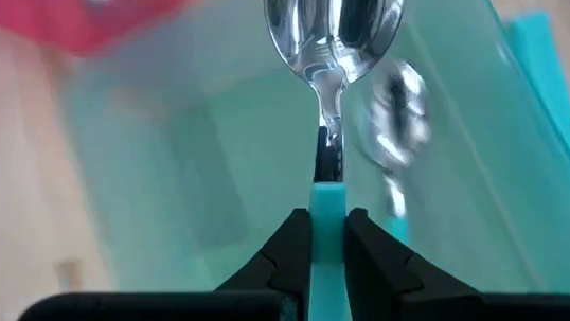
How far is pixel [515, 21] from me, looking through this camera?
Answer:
17.7 centimeters
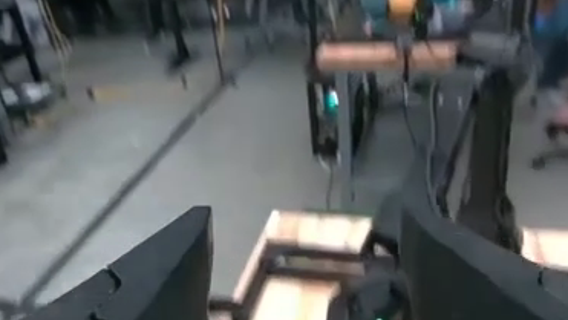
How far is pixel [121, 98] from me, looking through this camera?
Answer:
425.1 centimeters
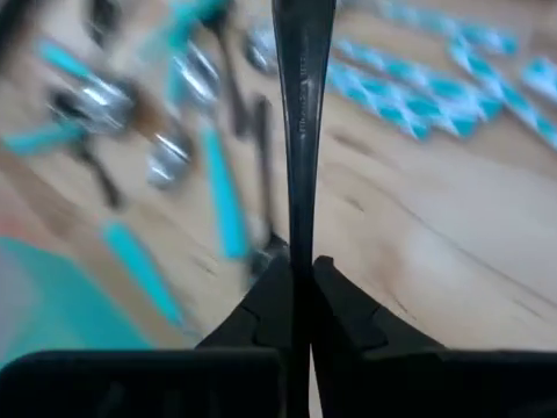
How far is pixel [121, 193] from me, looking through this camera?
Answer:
34.1 centimeters
